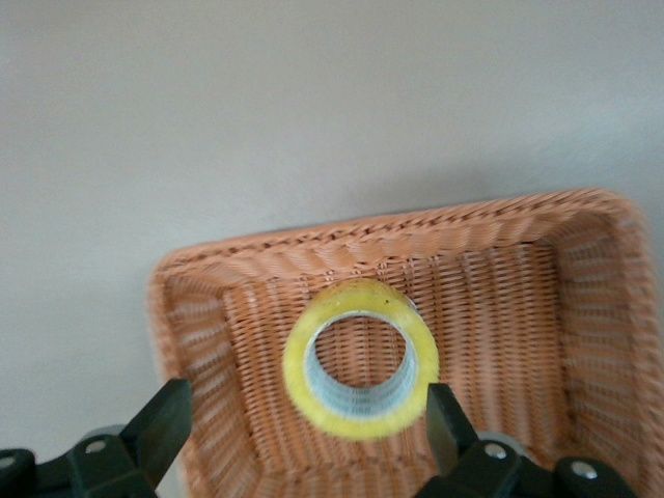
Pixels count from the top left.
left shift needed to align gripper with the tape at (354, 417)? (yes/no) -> No
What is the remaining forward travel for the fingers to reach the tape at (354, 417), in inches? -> 5.0
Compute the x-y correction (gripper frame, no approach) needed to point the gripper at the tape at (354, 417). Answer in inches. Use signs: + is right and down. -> (1.0, 2.8)
